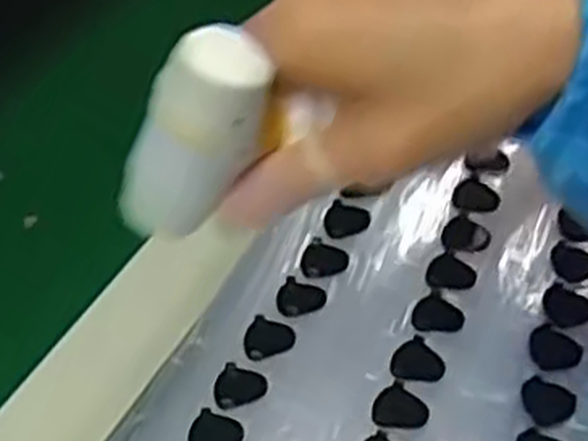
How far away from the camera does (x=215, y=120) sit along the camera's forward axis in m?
0.243

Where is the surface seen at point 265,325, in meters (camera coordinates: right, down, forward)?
(-0.010, 0.036, 0.341)

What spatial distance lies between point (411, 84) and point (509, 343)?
125mm

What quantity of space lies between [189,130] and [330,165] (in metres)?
0.041

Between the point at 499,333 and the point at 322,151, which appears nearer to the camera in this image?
the point at 322,151

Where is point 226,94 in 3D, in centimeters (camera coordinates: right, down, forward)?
(-1.6, -3.1, 23.6)

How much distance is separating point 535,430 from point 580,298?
5.5cm

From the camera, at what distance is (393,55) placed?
244 millimetres

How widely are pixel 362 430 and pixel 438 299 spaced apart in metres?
0.057

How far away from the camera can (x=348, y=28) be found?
250 millimetres

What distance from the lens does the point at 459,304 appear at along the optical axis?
34.3 cm

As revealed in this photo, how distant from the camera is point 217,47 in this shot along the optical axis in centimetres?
24.1

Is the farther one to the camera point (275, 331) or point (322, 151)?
point (275, 331)

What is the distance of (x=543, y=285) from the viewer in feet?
1.142

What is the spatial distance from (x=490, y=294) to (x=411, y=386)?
0.049m

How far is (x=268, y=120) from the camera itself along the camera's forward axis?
26.7 cm

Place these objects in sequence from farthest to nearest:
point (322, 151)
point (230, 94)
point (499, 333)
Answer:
point (499, 333)
point (322, 151)
point (230, 94)

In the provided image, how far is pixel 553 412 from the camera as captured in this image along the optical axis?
0.319 metres

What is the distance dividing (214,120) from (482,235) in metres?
0.150

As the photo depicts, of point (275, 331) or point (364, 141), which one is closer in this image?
point (364, 141)

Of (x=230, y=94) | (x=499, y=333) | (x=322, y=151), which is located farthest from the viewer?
(x=499, y=333)

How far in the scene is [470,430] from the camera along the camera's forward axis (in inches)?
12.26

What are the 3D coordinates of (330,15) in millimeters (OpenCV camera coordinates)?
(10, -54, 252)
